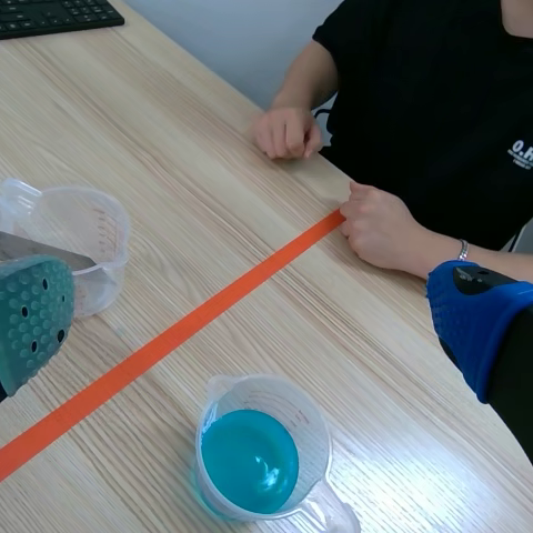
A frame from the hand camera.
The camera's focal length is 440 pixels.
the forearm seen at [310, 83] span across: 8 centimetres
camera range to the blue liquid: 34 centimetres
